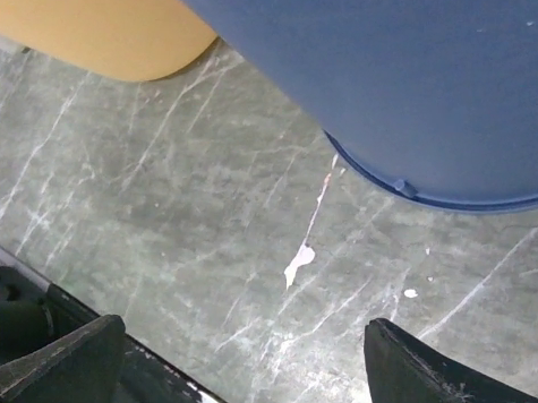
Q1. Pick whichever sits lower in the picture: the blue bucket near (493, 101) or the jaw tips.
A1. The jaw tips are lower in the picture.

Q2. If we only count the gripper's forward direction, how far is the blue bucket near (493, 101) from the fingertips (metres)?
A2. 0.086 m along the approach axis.

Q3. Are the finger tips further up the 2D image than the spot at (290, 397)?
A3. Yes.

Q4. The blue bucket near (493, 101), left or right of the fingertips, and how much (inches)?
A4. From here, 3.6 in to the right.

